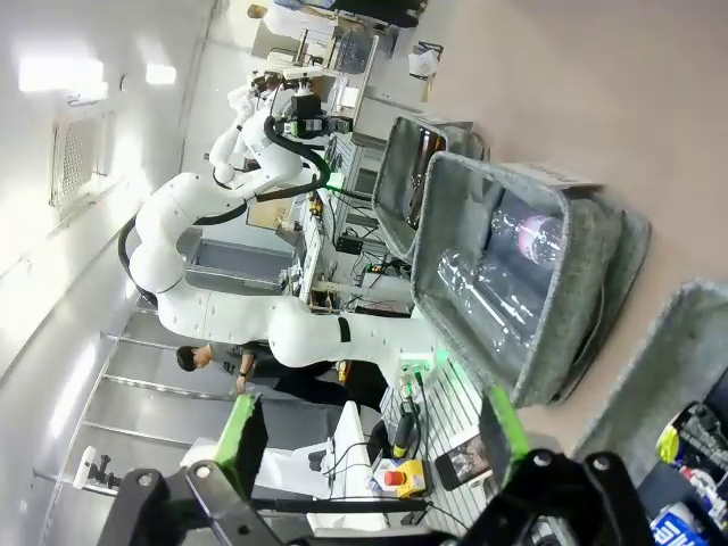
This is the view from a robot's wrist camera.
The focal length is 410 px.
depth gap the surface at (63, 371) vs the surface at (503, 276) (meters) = 2.06
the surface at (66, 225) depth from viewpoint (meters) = 2.33
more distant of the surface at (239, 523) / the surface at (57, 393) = surface at (57, 393)
